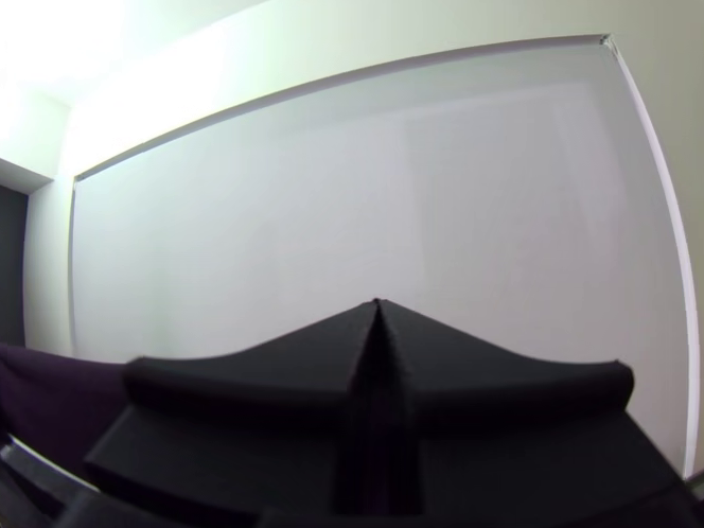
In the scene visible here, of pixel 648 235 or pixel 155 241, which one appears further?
pixel 155 241

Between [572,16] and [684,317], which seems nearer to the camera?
[684,317]

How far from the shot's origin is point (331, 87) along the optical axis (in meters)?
0.819

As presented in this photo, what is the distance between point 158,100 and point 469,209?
1009 mm

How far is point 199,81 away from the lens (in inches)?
36.82

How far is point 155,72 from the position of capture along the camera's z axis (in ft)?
3.297

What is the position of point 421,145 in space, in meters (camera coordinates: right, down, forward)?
(0.150, -0.256, 0.751)

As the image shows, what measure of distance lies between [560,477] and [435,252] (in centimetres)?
72.1

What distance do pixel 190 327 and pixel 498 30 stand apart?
1094mm

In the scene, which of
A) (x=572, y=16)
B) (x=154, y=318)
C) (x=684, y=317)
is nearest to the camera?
(x=684, y=317)

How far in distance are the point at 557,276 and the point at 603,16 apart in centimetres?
70.6

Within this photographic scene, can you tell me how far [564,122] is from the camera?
66.4cm

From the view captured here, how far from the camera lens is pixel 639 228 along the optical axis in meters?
0.609

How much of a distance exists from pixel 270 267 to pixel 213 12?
87.1 cm

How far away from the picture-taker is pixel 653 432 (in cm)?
56.5

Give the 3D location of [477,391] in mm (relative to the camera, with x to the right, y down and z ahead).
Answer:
(14, 15, 38)

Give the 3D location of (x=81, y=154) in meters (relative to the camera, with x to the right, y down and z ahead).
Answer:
(-1.079, -0.379, 1.091)

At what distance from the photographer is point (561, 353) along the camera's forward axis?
2.138ft

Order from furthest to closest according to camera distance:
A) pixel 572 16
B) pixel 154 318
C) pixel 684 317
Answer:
pixel 154 318
pixel 572 16
pixel 684 317

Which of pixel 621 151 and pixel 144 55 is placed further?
pixel 144 55

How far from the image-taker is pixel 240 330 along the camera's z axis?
0.850m

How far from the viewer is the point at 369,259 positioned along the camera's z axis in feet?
2.532

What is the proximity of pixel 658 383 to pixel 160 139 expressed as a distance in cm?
149.3
